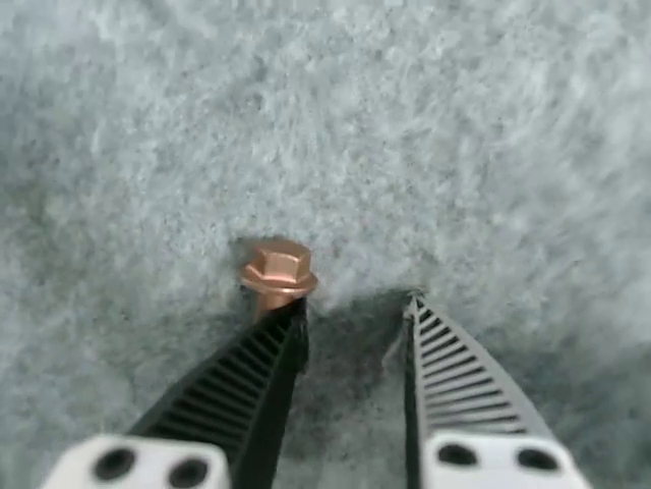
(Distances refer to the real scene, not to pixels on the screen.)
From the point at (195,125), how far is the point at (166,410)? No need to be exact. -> 3 inches.
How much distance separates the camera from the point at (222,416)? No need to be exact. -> 3 inches.
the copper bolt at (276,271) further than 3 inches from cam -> Yes.
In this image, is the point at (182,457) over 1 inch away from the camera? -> Yes.
